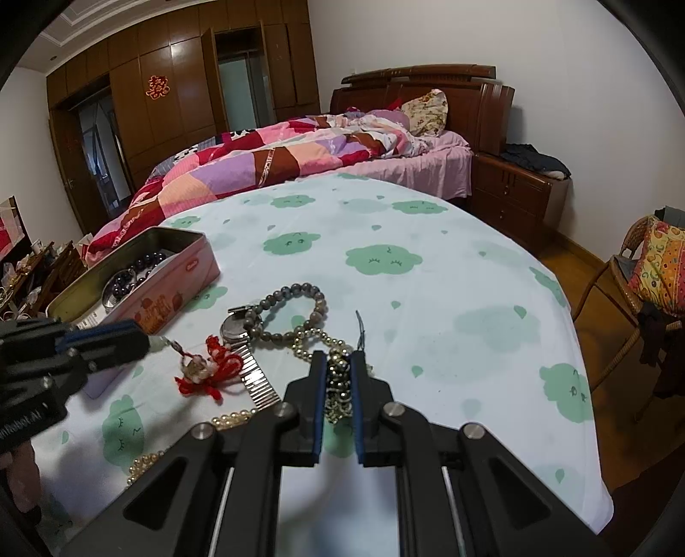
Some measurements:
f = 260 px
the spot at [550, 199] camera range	0.92m.
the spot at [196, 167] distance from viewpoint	0.97m.
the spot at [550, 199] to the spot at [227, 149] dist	1.62m.
